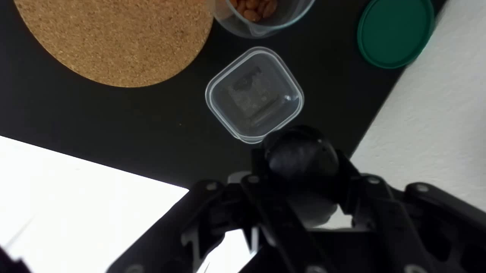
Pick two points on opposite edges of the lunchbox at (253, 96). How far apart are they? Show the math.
Actual size ≈ 9.3 cm
Endpoints: (220, 122), (289, 70)
Size in pixels = √((289 - 220)² + (122 - 70)²) = 86 px
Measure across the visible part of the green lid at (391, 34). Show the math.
Actual size ≈ 9.1 cm
Endpoints: (356, 34), (431, 34)
Size in pixels = 431 - 356 = 75 px
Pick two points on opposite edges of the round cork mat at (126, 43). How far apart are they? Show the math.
Actual size ≈ 16.0 cm
Endpoints: (40, 43), (204, 43)
Size in pixels = 204 - 40 = 164 px
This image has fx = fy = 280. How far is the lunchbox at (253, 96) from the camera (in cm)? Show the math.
Depth = focal length × actual size / size in pixels = 280 × 9.3 / 86 = 30.3 cm
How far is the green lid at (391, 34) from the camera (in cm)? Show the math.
Depth = focal length × actual size / size in pixels = 280 × 9.1 / 75 = 34.0 cm
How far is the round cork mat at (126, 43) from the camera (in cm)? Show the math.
Depth = focal length × actual size / size in pixels = 280 × 16.0 / 164 = 27.3 cm
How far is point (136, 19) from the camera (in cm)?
27.6
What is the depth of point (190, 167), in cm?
36.0
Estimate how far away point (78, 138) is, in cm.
32.4
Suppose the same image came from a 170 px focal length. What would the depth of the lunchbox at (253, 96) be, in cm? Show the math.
Depth = focal length × actual size / size in pixels = 170 × 9.3 / 86 = 18.4 cm
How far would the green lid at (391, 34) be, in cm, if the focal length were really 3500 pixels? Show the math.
Depth = focal length × actual size / size in pixels = 3500 × 9.1 / 75 = 424.7 cm
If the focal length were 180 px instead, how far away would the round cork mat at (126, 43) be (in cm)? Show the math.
Depth = focal length × actual size / size in pixels = 180 × 16.0 / 164 = 17.6 cm
